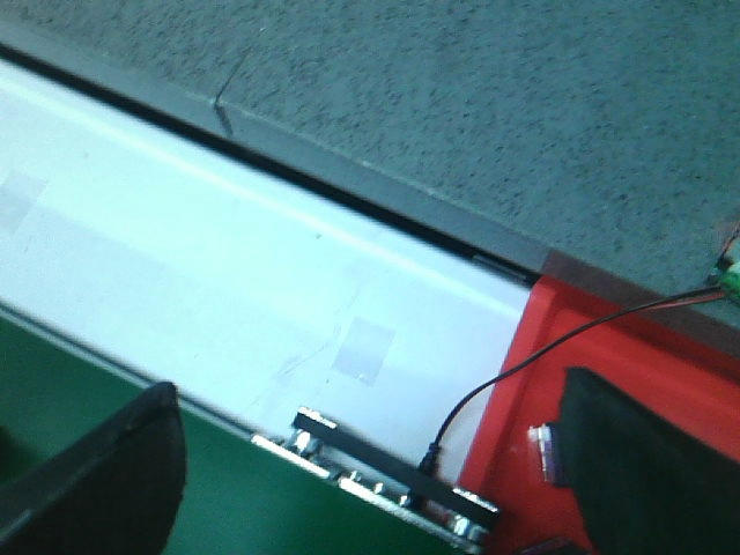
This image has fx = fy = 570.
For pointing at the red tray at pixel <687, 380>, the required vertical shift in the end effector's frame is down.
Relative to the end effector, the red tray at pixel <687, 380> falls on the right.
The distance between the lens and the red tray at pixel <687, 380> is 37.0 centimetres.
